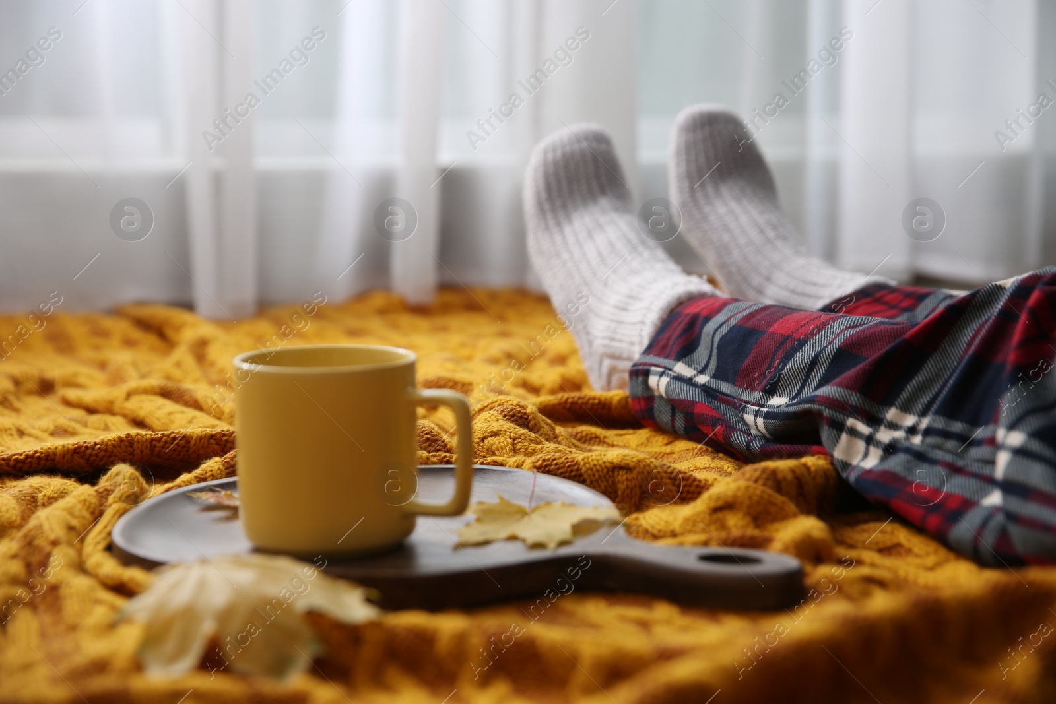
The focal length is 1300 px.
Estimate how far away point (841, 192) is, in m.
1.76
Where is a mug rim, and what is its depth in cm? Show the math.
Location: (330, 369)
Edges: (231, 362), (417, 358)
Apparent span = sqrt((417 - 231)**2 + (362 - 358)**2) = 186 px
True span ~ 8.5 cm
Depth = focal length * true span / apparent span = 1300 * 8.5 / 186 = 59.4 cm
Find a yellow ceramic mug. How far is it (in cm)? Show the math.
Location: (336, 448)
Edges: (235, 417), (469, 489)
Apparent span = sqrt((469 - 235)**2 + (489 - 417)**2) = 245 px
True span ~ 11.0 cm
Depth = focal length * true span / apparent span = 1300 * 11.0 / 245 = 58.4 cm
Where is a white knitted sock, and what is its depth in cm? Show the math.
Location: (598, 253)
Edges: (556, 133), (626, 386)
Apparent span = sqrt((626 - 556)**2 + (386 - 133)**2) = 263 px
True span ~ 25.3 cm
Depth = focal length * true span / apparent span = 1300 * 25.3 / 263 = 125.1 cm
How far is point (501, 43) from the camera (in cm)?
162.6
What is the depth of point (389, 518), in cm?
59.2
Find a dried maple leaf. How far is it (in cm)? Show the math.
Location: (240, 613)
Edges: (121, 617), (379, 609)
Apparent span = sqrt((379 - 121)**2 + (617 - 609)**2) = 258 px
True span ~ 10.6 cm
Depth = focal length * true span / apparent span = 1300 * 10.6 / 258 = 53.4 cm
